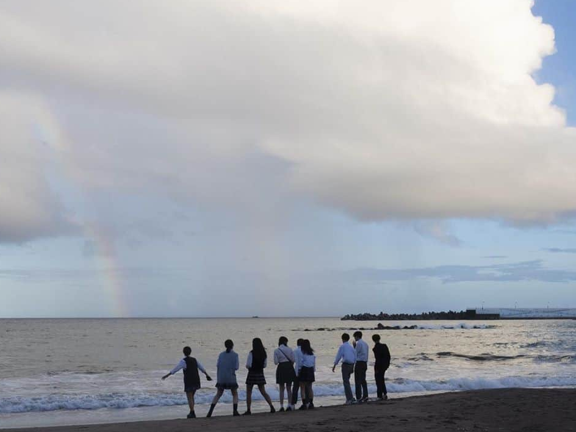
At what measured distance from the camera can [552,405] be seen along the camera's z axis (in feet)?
48.4

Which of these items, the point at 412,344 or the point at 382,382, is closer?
the point at 382,382

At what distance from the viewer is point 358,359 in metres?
16.8

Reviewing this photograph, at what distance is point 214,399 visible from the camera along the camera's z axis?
49.7 ft

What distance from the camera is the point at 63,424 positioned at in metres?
16.2

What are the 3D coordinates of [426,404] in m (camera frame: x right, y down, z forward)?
(3.67, 5.00, 15.57)

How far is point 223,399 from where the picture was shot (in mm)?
21618

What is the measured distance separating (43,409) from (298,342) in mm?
9733

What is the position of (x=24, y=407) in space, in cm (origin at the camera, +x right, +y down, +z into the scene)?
(-899, 654, 1992)

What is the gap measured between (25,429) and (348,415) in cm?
779

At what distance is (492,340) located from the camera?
64.4m

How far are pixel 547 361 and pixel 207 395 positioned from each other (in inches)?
987

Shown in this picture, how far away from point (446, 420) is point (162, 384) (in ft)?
53.0

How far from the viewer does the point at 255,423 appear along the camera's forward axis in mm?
13275

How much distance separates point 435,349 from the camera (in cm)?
5064

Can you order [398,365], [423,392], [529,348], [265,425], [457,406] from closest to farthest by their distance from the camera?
[265,425], [457,406], [423,392], [398,365], [529,348]

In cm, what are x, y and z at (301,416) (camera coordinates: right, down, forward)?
(32, 487, 1428)

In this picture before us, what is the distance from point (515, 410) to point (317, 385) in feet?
37.6

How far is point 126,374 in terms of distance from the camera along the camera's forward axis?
30.8 meters

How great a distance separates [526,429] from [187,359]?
26.3ft

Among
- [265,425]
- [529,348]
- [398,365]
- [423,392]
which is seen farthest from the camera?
[529,348]

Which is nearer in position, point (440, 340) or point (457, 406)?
point (457, 406)

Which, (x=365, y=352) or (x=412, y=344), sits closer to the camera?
(x=365, y=352)
